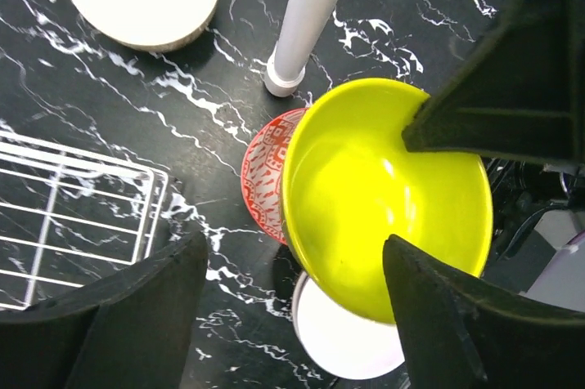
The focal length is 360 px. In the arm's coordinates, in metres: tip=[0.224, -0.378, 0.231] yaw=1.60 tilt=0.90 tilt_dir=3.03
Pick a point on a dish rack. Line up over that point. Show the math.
Dish rack: at (70, 186)
Going straight down, the gripper lands at: (293, 238)
Error right in the image ≈ -0.174 m
Error up in the image ≈ 0.027 m
Image right, in the arm's axes = (cos(yaw), sin(yaw)) = (cos(1.60), sin(1.60)) = (-0.029, 1.000)
Image up, in the arm's axes = (-sin(yaw), cos(yaw)) = (-1.000, -0.029)
Move = error right * image right + error up * image up = -0.174 * (-0.029, 1.000) + 0.027 * (-1.000, -0.029) = (-0.022, -0.175) m
New position = tip + move = (0.224, -0.378) + (-0.022, -0.175) = (0.202, -0.553) m
Distance to move = sqrt((-0.022)^2 + (-0.175)^2) = 0.176 m
Lined up already (within 0.02 m)? 0.176 >= 0.02, so no
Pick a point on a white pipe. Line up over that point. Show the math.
White pipe: at (290, 66)
Going straight down, the gripper lands at: (293, 238)
Error right in the image ≈ 0.015 m
Error up in the image ≈ 0.118 m
Image right, in the arm's axes = (cos(yaw), sin(yaw)) = (cos(1.60), sin(1.60)) = (-0.029, 1.000)
Image up, in the arm's axes = (-sin(yaw), cos(yaw)) = (-1.000, -0.029)
Move = error right * image right + error up * image up = 0.015 * (-0.029, 1.000) + 0.118 * (-1.000, -0.029) = (-0.118, 0.012) m
New position = tip + move = (0.224, -0.378) + (-0.118, 0.012) = (0.106, -0.366) m
Distance to move = sqrt((-0.118)^2 + 0.012^2) = 0.119 m
Lined up already (within 0.02 m)? 0.119 >= 0.02, so no
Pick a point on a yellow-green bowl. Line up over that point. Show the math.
Yellow-green bowl: at (367, 190)
Going straight down, the gripper lands at: (293, 238)
Error right in the image ≈ 0.052 m
Error up in the image ≈ 0.022 m
Image right, in the arm's axes = (cos(yaw), sin(yaw)) = (cos(1.60), sin(1.60)) = (-0.029, 1.000)
Image up, in the arm's axes = (-sin(yaw), cos(yaw)) = (-1.000, -0.029)
Move = error right * image right + error up * image up = 0.052 * (-0.029, 1.000) + 0.022 * (-1.000, -0.029) = (-0.024, 0.051) m
New position = tip + move = (0.224, -0.378) + (-0.024, 0.051) = (0.200, -0.327) m
Distance to move = sqrt((-0.024)^2 + 0.051^2) = 0.056 m
Lined up already (within 0.02 m)? 0.056 >= 0.02, so no
